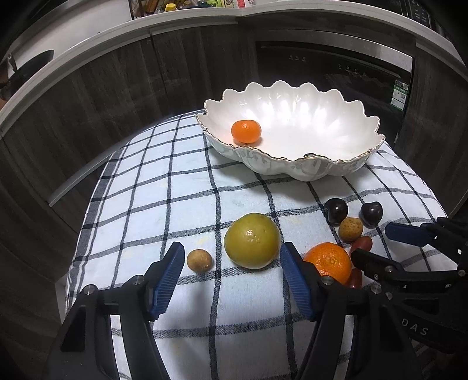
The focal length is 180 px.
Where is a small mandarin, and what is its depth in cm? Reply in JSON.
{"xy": [246, 132], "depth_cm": 25.2}
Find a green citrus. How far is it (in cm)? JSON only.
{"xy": [252, 240], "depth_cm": 13.3}
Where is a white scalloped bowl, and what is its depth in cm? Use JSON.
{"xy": [292, 169], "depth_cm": 17.1}
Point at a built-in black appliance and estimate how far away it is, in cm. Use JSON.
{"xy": [336, 73], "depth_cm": 38.7}
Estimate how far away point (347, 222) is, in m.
0.15
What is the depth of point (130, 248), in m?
0.18
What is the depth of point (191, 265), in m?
0.15
